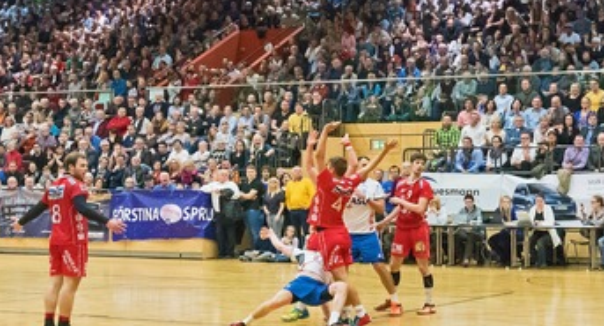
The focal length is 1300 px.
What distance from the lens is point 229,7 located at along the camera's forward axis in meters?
34.2

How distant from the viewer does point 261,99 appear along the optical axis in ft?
86.7

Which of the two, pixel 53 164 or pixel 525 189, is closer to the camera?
pixel 525 189

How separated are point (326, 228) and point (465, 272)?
8.81 meters

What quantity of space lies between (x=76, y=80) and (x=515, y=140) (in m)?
13.7

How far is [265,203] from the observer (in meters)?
23.9

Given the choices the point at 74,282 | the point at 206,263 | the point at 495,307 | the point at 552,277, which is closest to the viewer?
the point at 74,282

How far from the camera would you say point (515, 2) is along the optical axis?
28.4 metres

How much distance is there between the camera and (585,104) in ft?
75.0

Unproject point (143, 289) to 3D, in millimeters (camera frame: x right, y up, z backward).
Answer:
(-2175, -1740, -17799)

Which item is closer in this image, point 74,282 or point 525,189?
point 74,282

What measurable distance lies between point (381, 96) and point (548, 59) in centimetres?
327

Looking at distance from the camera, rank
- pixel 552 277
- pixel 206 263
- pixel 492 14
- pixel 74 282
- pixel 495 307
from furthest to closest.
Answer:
pixel 492 14, pixel 206 263, pixel 552 277, pixel 495 307, pixel 74 282

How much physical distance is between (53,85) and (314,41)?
23.4ft

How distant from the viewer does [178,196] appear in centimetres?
2485

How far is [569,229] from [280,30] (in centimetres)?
1257

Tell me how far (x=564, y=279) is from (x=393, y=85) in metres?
6.88

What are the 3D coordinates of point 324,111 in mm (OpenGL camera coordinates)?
(444, 993, -25383)

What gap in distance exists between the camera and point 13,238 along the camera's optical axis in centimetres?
2690

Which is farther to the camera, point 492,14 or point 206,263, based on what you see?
point 492,14

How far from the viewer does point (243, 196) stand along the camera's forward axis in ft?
79.1

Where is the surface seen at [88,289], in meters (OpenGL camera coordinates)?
(-2.92, -1.74, -17.76)

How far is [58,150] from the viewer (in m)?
27.8
